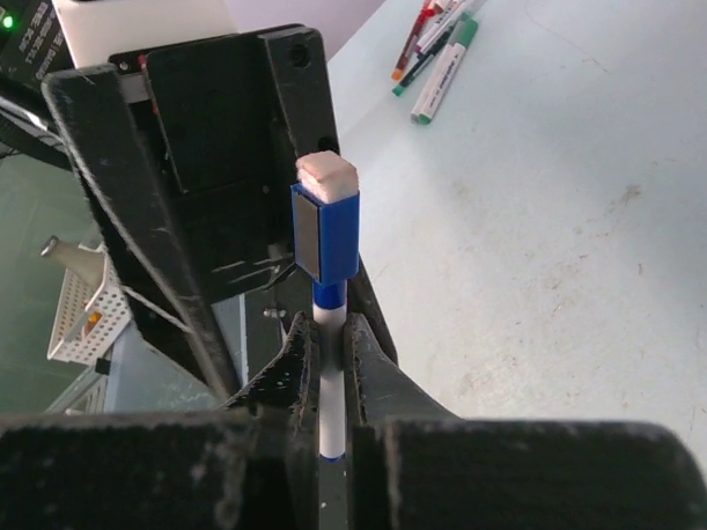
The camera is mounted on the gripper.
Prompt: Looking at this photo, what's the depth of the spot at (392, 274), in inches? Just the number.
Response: 18.4

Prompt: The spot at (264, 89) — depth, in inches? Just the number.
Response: 7.1

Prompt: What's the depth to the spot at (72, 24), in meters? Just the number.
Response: 0.155

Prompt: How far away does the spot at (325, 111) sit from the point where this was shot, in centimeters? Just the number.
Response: 17.5

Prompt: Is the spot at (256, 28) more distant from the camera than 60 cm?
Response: yes

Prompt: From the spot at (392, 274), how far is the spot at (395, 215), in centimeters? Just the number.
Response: 6.7

